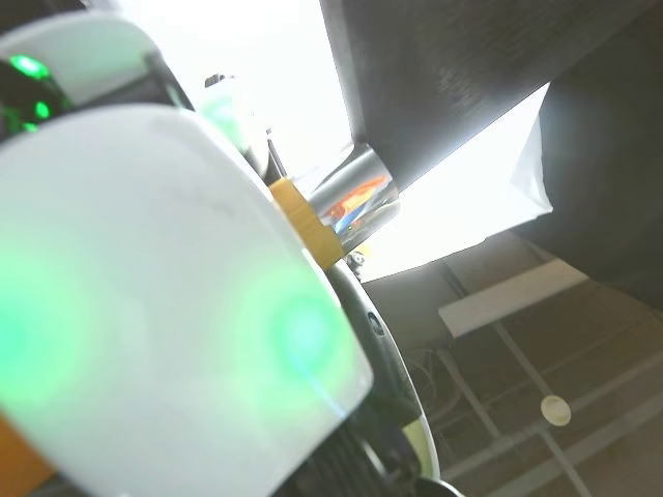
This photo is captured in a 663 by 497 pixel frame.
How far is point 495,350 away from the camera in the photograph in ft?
6.725

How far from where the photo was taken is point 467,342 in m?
2.081

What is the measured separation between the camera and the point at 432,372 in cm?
203.8

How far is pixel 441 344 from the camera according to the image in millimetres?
2050

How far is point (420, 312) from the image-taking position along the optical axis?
2.037m

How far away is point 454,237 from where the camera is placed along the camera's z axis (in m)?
0.787

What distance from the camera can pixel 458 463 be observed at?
179.7 centimetres

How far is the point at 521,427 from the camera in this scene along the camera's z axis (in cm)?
183.4

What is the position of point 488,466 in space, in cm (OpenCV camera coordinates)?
(75.2, 98.4, 176.5)

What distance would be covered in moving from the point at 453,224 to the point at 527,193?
0.168 m

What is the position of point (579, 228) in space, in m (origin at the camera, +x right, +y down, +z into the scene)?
(0.545, -0.118, 0.782)

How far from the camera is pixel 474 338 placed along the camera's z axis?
208.8cm

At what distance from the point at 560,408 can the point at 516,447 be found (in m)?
0.338

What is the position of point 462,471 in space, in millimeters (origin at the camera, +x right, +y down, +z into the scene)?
(618, 1015, 1775)
